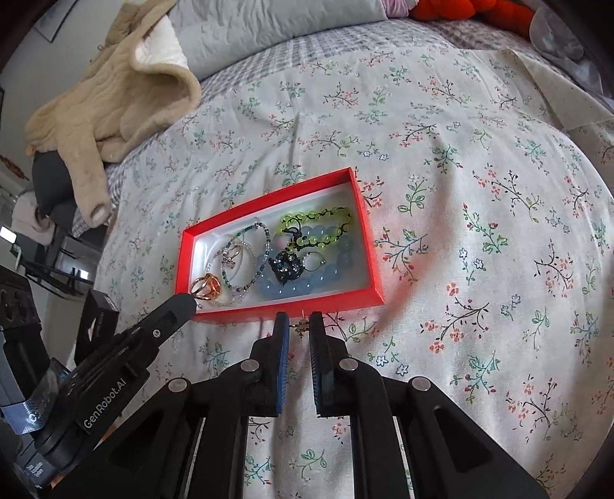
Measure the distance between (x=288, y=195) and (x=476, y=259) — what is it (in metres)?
0.170

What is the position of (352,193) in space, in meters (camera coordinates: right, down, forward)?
(0.040, -0.051, 0.174)

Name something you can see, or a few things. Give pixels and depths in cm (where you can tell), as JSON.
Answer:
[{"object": "small stud", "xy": [301, 327], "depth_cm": 19.9}, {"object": "beige blanket", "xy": [116, 84]}]

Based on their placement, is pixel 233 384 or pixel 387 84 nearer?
pixel 233 384

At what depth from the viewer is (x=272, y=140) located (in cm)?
33.4

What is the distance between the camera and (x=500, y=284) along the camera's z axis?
0.141m

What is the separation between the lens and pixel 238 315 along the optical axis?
0.186 m

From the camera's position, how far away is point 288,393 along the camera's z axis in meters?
0.182

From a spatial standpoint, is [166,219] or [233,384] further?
[166,219]

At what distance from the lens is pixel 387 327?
0.552 ft

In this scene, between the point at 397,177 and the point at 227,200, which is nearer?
the point at 397,177

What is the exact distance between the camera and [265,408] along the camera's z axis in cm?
6.5

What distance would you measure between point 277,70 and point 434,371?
502mm

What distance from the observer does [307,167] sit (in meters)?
0.258

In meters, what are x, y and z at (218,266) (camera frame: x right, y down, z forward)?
(-0.080, 0.007, 0.220)

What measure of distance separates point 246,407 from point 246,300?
0.127 meters

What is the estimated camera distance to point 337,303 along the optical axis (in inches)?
6.29

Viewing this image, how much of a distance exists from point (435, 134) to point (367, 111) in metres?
0.118
